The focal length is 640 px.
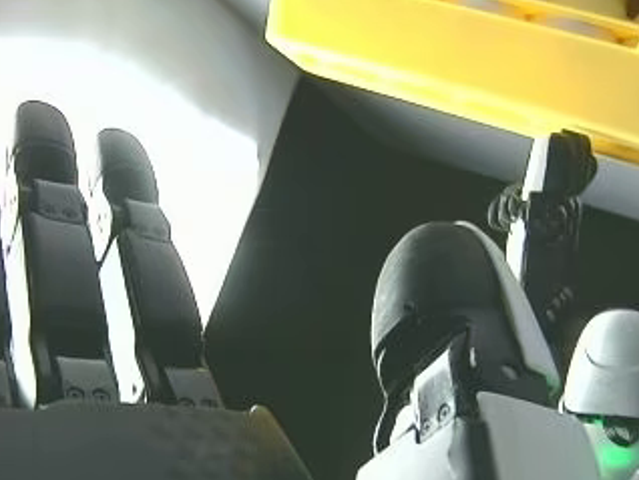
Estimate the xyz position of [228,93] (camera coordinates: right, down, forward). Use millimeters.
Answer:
(-87, -137, 634)

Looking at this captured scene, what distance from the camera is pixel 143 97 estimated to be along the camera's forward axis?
54.0 cm

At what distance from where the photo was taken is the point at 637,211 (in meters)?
0.716

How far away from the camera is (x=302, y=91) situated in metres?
0.748

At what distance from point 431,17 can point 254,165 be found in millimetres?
355

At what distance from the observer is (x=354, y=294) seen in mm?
751

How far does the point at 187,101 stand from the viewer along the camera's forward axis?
0.587 meters

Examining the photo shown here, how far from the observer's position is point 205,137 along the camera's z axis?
24.25 inches

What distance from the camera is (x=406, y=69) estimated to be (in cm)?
35.6

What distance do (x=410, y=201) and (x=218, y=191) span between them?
9.33 inches

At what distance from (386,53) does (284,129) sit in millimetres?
393

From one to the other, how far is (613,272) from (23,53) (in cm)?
63.8

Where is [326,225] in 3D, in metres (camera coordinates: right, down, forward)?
(0.006, -0.015, 0.759)

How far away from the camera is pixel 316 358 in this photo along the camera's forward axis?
0.735 metres

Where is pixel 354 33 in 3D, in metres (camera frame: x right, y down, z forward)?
(0.016, -0.105, 0.361)

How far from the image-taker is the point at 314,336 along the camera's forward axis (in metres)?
0.739
